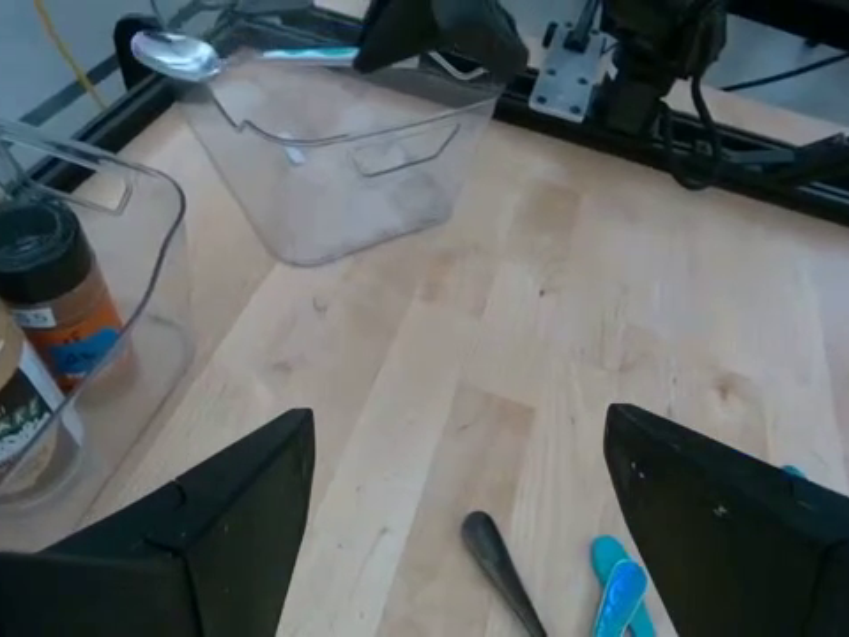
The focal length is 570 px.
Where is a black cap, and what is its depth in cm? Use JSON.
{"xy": [27, 248], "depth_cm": 23.5}
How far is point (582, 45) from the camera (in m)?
0.562
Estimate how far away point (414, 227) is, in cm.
40.7
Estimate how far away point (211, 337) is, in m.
0.342
